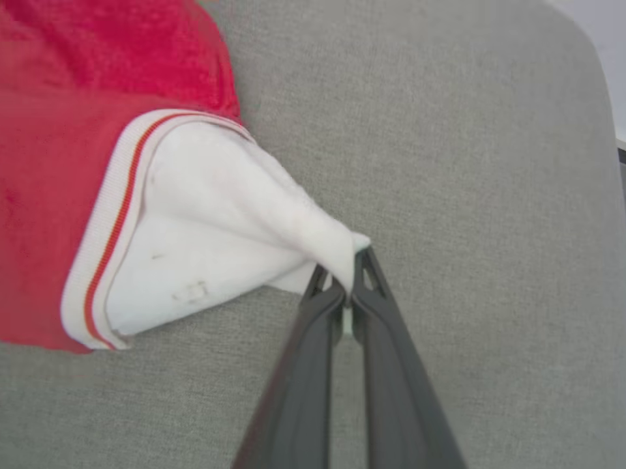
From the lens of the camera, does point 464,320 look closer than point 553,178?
Yes

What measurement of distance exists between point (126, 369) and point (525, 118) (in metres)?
0.329

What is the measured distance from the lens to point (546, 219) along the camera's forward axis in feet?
0.739

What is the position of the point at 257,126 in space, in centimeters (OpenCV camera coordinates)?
(-3.4, -6.8, 20.3)

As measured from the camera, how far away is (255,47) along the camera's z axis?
0.217 meters

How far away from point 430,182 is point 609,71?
1.902 ft

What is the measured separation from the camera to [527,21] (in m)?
0.284

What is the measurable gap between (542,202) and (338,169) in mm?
163

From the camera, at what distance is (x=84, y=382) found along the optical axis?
0.171 meters

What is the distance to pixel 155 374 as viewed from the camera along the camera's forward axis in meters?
0.174

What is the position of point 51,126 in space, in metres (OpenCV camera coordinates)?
(-0.132, -0.055, 0.166)

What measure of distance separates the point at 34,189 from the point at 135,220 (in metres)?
0.065

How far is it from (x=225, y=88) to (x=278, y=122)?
0.036 m

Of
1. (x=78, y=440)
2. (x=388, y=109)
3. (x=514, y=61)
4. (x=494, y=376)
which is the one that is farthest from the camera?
(x=514, y=61)

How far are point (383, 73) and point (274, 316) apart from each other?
0.614 ft

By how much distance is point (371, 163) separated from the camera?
0.210 metres

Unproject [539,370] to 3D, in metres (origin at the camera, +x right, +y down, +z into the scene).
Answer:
(0.153, 0.093, 0.199)

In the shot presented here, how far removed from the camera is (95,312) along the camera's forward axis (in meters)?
0.151

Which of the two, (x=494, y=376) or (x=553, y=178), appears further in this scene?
(x=553, y=178)

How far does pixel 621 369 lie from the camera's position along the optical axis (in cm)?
21.0

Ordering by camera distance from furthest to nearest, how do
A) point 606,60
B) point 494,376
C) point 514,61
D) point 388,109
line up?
point 606,60 → point 514,61 → point 388,109 → point 494,376

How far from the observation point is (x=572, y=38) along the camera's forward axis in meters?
0.306
